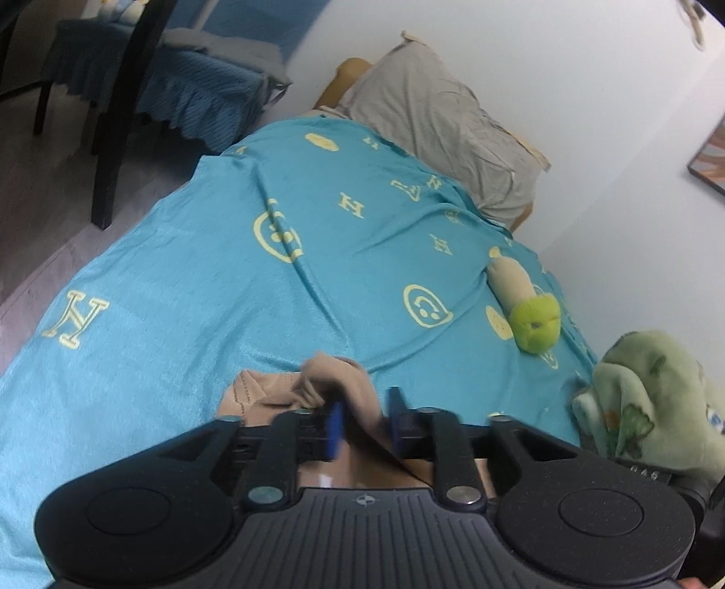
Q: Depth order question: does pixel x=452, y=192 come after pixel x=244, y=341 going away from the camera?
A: Yep.
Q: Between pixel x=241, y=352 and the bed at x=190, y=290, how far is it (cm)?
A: Somewhere around 6 cm.
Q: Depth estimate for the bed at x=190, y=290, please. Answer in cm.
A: Its depth is about 23 cm.
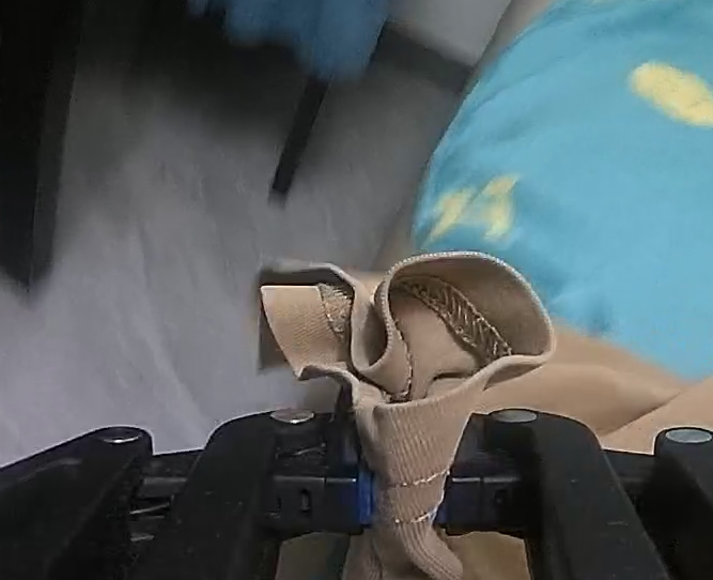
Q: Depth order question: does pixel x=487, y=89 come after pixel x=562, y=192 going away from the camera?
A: Yep.
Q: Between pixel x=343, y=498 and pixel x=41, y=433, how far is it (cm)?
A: Somewhere around 58 cm.
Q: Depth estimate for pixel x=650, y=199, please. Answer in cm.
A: Its depth is about 37 cm.
